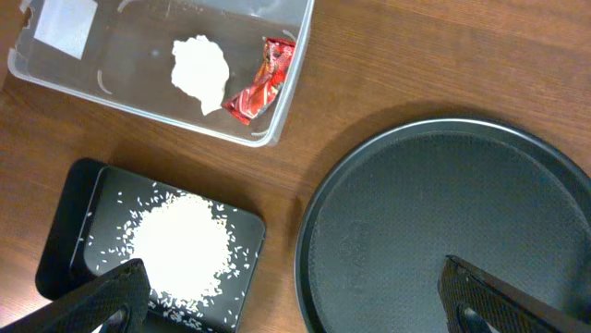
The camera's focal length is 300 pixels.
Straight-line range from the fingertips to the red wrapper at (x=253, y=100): 30.7 centimeters.
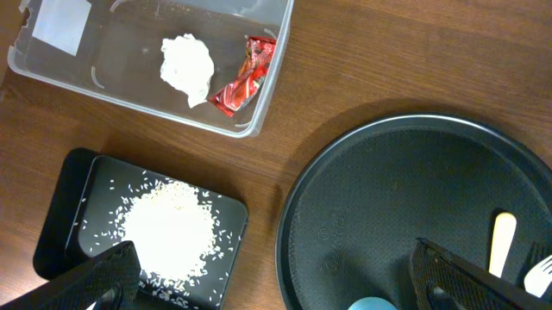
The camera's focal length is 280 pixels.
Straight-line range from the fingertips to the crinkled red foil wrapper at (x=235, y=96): 30.0 centimeters.
